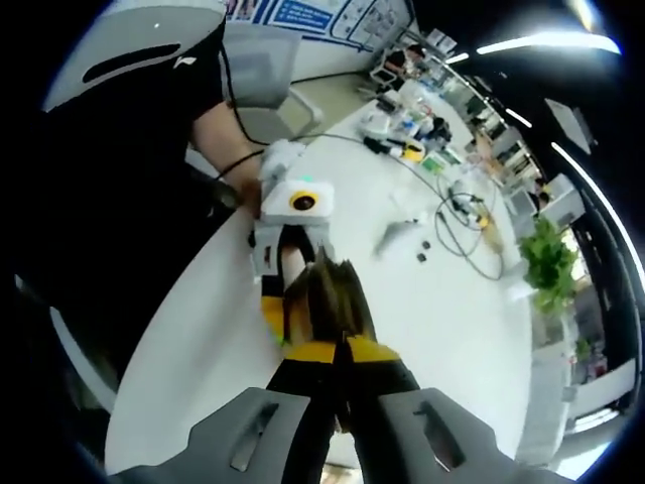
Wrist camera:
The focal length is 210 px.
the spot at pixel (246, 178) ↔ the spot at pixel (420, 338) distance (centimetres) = 40.3
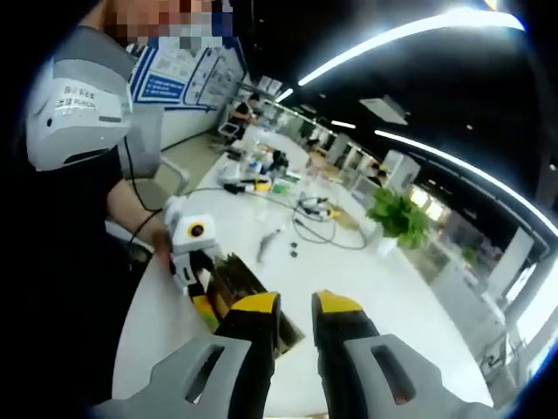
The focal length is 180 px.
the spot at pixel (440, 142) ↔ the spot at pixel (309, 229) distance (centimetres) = 429.1
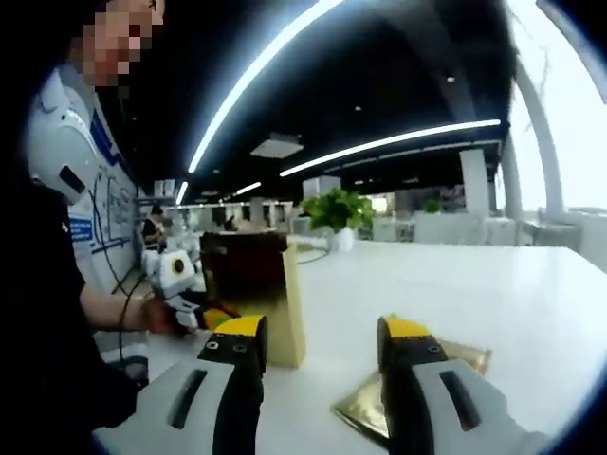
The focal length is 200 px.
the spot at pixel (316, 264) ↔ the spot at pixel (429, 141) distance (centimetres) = 502.0
